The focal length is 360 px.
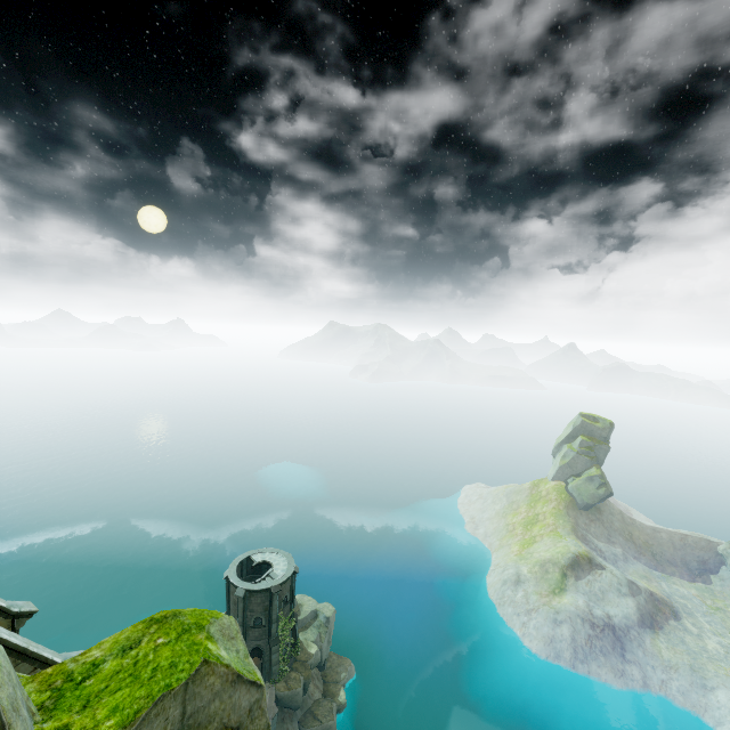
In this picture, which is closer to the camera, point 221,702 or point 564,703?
point 221,702

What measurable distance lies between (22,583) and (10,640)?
281ft

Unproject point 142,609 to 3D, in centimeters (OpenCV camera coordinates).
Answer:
(-3524, 3867, 5769)

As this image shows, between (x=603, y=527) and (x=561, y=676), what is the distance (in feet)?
100

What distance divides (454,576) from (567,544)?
2095 centimetres

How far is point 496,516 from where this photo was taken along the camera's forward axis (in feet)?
253

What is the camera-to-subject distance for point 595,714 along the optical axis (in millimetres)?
41125

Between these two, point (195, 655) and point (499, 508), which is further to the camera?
point (499, 508)

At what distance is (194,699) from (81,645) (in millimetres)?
69303

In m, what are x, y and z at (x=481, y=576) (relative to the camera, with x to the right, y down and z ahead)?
(20.74, 37.53, 64.75)

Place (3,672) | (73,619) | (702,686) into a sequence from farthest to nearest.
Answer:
(73,619), (702,686), (3,672)

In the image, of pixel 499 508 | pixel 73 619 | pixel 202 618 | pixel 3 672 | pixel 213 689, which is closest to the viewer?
pixel 3 672

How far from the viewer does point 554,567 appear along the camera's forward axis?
5588cm

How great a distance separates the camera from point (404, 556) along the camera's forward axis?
77250 millimetres

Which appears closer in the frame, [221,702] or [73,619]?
[221,702]

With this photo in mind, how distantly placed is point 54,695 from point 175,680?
3.34 ft

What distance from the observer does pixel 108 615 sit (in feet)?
191

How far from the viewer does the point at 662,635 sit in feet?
156

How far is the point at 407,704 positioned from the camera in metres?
46.7

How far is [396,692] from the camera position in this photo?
47.4 metres

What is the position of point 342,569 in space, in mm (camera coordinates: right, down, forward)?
(-4456, 41019, 73125)

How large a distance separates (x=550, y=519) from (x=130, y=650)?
7705 centimetres

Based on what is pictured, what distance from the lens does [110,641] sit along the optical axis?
404 cm
